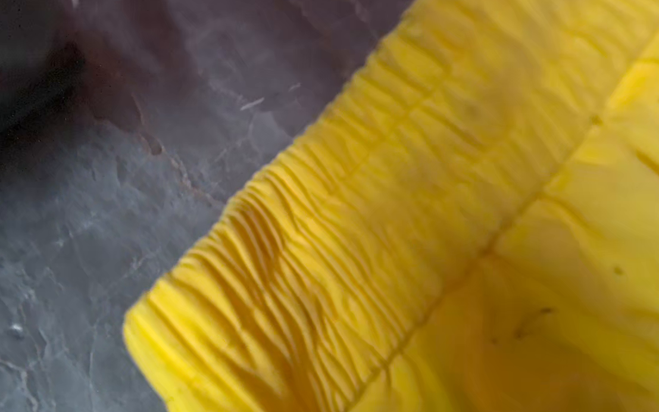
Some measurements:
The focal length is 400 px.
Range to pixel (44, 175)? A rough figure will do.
5in.

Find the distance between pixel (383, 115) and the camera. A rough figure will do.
5in.

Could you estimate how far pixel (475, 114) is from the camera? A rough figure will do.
5in.

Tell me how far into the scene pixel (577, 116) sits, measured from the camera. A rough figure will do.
6in.

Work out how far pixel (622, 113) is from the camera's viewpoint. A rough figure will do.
6in.

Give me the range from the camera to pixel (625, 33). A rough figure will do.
6in.

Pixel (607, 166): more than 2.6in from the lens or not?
Yes.

